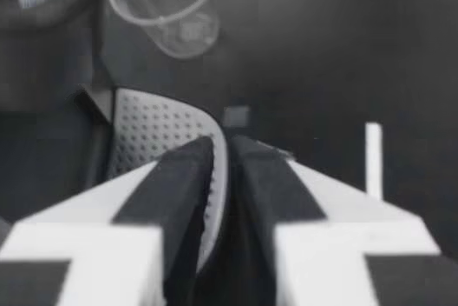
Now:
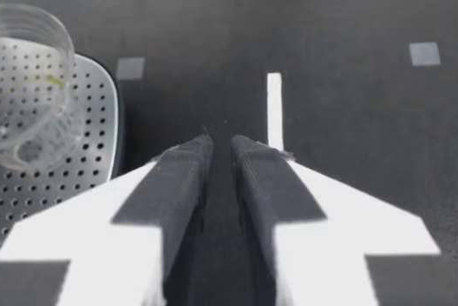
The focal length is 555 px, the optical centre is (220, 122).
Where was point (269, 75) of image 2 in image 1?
[368, 124]
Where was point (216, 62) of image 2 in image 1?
[317, 112]
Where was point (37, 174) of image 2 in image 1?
hidden
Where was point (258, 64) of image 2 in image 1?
[358, 114]
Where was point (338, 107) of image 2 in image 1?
[438, 158]
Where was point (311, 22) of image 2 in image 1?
[411, 73]
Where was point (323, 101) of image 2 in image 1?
[422, 151]
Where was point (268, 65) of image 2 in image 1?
[368, 115]
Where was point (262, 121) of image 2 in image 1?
[362, 170]
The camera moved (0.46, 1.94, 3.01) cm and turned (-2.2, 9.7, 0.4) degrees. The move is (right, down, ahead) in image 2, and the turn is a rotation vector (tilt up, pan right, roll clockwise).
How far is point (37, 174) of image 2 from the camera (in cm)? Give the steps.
Same point in image 1: hidden, so can't triangulate
Estimated depth ≈ 36.9 cm
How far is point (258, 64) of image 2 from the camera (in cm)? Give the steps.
Same point in image 1: (358, 114)
Lens distortion: small
With the camera's turn undone = (358, 114) rotated by (2.2, -9.7, -0.4) degrees = (261, 92)
Parallax in y = 92 − 64 = 28 px
Pixels from centre = 92 − 122 = -30 px
Depth = (focal length × move down − pixels from centre × move ahead) / parallax = (555 × 1.94 − (-30) × 3.01) / 28 = (1076.7 − (-90.3)) / 28 = 1167 / 28 = 41.7 cm
